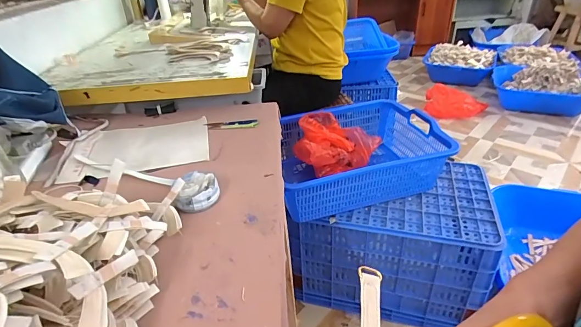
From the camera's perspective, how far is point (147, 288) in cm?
37.8

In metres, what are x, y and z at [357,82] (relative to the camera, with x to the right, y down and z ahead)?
(0.348, -0.419, 1.809)

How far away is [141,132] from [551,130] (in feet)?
7.245

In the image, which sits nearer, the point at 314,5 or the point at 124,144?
the point at 124,144

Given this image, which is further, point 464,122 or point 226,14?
point 464,122

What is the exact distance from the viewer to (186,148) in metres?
0.700

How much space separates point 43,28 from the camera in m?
1.009

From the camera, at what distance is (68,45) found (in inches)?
45.07

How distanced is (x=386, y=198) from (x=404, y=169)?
0.102 meters

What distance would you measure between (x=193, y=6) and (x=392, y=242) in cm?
97.1

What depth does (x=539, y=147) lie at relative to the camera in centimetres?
189.3

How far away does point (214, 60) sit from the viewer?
892mm

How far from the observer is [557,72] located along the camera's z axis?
2.126 metres

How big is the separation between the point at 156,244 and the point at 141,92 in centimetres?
44.0

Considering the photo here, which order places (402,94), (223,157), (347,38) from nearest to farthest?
(223,157), (347,38), (402,94)

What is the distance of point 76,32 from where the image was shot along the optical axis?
1134 mm

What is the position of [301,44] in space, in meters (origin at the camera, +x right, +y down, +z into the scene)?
(0.035, -0.389, 1.141)

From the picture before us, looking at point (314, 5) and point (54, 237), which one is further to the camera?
point (314, 5)

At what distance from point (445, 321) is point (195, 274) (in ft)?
2.975

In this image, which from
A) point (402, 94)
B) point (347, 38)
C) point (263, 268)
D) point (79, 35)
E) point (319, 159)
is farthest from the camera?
point (402, 94)

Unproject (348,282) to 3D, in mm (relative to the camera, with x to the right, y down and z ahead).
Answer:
(184, 376, 1101)

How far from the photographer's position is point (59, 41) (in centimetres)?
109.5

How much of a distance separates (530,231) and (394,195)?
0.691 m
